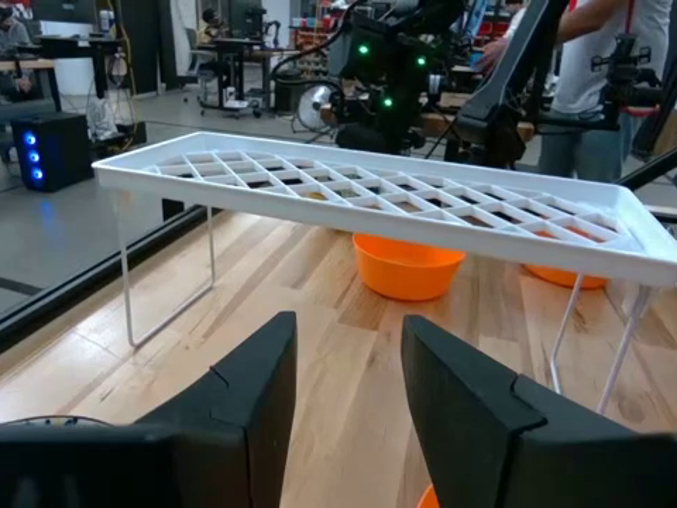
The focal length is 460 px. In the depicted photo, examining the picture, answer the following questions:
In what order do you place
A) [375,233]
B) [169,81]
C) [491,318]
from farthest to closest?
[169,81] > [491,318] > [375,233]

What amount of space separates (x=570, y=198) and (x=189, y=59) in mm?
4371

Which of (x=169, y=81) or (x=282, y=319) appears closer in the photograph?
(x=282, y=319)

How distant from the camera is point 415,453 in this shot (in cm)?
29.7

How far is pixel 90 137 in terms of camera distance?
354.5 centimetres

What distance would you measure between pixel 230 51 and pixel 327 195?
4000mm

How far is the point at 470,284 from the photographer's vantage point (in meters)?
0.514

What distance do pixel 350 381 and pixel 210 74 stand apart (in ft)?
14.016

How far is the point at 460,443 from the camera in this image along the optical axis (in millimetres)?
76

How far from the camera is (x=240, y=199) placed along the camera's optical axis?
27.7 cm

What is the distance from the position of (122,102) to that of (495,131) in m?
3.809

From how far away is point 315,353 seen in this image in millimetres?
384

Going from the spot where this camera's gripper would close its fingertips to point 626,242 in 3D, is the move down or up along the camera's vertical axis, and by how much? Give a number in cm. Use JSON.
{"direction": "up", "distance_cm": 2.7}

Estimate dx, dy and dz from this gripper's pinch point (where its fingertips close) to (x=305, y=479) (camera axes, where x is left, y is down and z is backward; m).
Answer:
(0.025, 0.116, -0.163)

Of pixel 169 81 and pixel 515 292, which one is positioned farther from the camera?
pixel 169 81

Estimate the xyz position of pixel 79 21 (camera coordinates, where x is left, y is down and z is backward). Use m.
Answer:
(2.038, -1.827, -3.483)

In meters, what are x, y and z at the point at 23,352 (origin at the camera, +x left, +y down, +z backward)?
(0.255, 0.079, -0.353)

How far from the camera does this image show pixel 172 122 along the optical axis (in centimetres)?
359.7

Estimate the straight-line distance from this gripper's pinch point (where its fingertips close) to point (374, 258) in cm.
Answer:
34.7

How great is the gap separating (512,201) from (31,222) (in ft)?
10.006

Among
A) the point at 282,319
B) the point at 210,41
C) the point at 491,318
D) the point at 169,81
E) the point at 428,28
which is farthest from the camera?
the point at 169,81

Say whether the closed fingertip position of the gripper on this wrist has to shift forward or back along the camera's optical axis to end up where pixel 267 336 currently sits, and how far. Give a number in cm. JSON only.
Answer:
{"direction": "back", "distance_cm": 2.1}

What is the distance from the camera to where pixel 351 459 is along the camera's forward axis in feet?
0.949

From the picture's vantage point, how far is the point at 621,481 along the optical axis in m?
0.044

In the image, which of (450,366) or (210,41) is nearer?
(450,366)

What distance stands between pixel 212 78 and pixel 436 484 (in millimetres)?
4497

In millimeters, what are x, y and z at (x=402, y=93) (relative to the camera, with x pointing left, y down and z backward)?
(-83, -209, -601)
